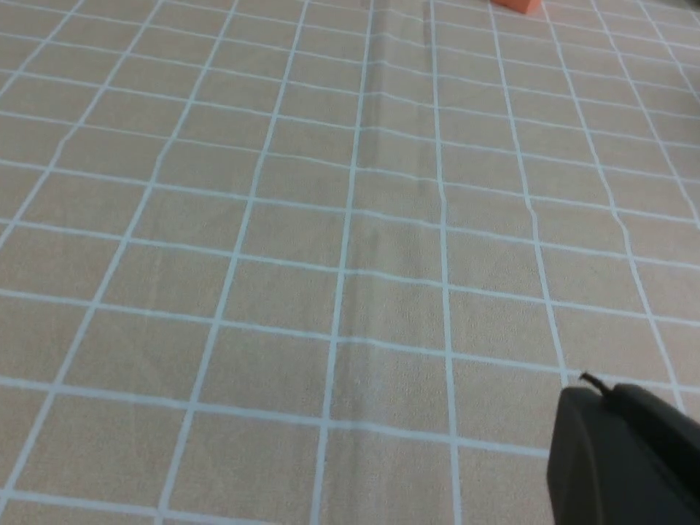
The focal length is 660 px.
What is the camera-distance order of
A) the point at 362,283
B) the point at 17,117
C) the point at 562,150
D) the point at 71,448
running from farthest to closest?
the point at 562,150
the point at 17,117
the point at 362,283
the point at 71,448

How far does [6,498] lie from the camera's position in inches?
8.12

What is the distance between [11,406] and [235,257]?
108 millimetres

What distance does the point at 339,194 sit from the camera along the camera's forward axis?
1.124 feet

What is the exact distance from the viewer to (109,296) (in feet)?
0.888

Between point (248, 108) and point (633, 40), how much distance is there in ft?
1.127

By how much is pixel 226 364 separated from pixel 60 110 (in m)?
0.188

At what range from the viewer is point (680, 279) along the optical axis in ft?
1.111

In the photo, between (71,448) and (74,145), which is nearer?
(71,448)

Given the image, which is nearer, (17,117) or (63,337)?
(63,337)

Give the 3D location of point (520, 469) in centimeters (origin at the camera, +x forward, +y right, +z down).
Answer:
(24.5, 6.3, 7.7)

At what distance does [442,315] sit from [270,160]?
129 millimetres

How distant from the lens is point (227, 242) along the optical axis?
0.998ft

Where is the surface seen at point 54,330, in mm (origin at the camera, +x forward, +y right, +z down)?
(254, -114, 26)

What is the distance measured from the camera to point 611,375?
28.5cm

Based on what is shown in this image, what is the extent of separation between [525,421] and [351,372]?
0.071 metres

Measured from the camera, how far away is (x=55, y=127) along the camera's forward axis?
0.343 meters

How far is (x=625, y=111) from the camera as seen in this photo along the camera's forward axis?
45.7cm

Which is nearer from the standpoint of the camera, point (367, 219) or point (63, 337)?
point (63, 337)

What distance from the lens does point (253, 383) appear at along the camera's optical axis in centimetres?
25.2

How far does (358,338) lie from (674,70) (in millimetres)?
389

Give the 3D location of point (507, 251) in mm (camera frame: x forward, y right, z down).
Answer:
(332, 79, -6)

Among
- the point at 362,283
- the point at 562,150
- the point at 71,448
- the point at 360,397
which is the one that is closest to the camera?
the point at 71,448
